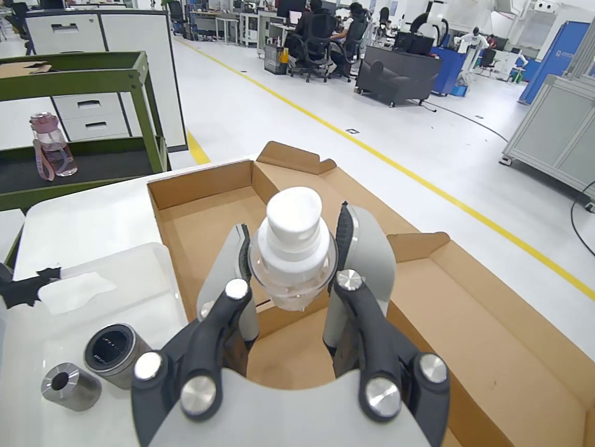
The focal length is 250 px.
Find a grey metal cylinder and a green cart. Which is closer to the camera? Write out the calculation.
Grey metal cylinder: at (69, 384), depth ≈ 23.4 cm
Green cart: at (69, 84), depth ≈ 59.6 cm
Compare the depths: 23.4 < 59.6
Closer: grey metal cylinder
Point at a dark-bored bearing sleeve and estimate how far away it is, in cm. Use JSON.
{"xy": [113, 347], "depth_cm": 27.0}
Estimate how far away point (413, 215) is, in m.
1.58
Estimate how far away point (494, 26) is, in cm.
550.6
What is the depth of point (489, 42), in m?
5.53
